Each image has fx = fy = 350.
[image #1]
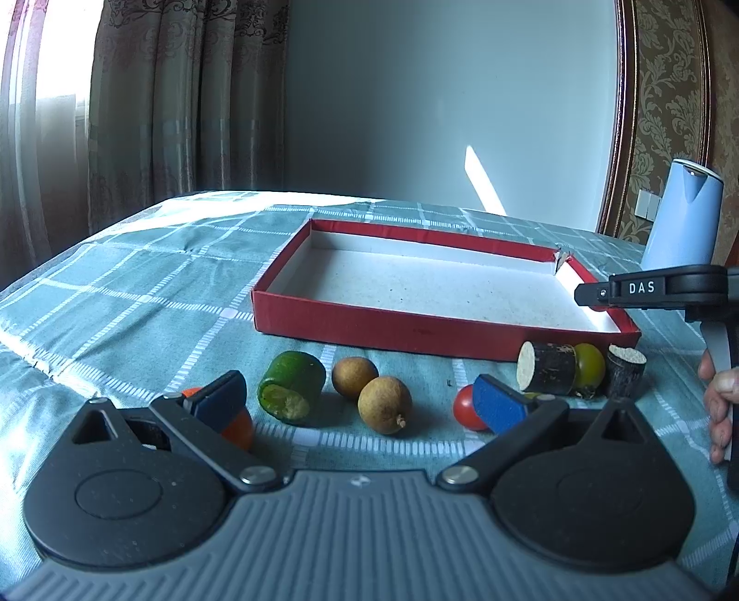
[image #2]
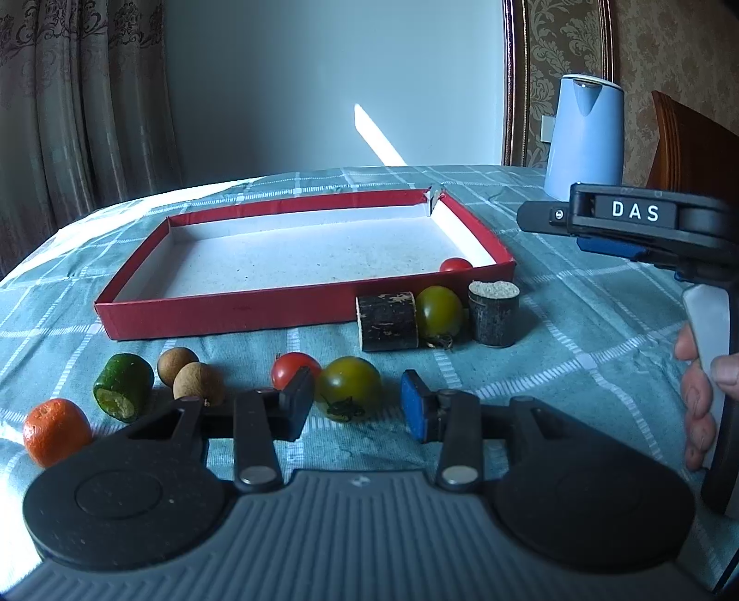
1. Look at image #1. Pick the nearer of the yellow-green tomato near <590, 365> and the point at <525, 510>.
It looks like the point at <525, 510> is nearer.
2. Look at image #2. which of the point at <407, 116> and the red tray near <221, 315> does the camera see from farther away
The point at <407, 116> is farther.
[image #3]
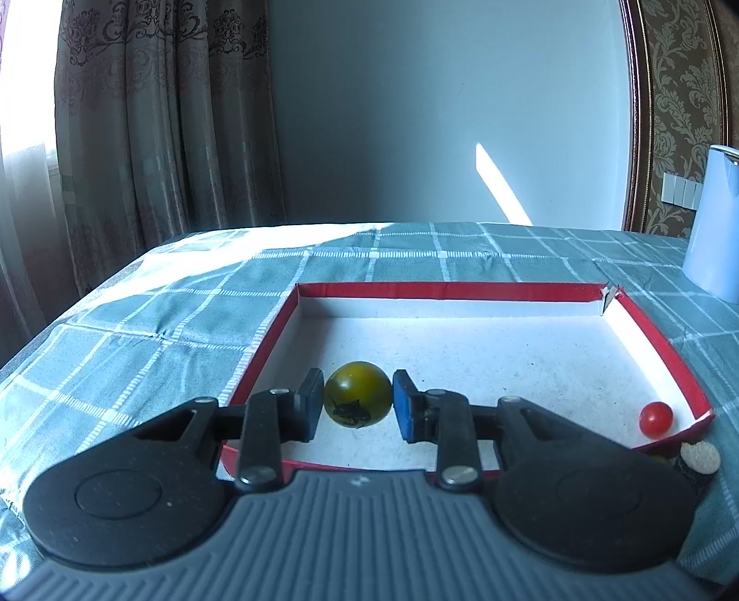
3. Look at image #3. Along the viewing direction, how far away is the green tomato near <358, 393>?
14.3 cm, roughly.
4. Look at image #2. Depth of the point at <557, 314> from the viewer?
Estimated at 23.3 cm.
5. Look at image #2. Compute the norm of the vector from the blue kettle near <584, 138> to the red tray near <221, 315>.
Estimated: 57.1 cm.
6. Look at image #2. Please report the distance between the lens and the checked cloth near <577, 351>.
Its depth is about 19.6 cm.
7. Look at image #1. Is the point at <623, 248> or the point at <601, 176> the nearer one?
The point at <623, 248>.
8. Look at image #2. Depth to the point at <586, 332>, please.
It's 21.1 cm away.
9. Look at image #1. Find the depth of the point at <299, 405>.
The depth is 16.9 cm.
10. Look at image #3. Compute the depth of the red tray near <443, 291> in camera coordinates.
It's roughly 30.6 cm from the lens.
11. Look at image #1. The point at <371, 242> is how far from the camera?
39.4 cm, roughly.
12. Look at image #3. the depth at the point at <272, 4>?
Its depth is about 94.0 cm.
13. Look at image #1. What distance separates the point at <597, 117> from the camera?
It's about 83.5 cm away.
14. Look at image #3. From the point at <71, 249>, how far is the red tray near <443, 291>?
~73.9 cm
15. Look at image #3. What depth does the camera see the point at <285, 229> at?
60.2 cm or so.
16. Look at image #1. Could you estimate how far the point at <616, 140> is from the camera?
Its depth is about 76.9 cm.
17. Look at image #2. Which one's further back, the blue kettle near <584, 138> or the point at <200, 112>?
The point at <200, 112> is deeper.
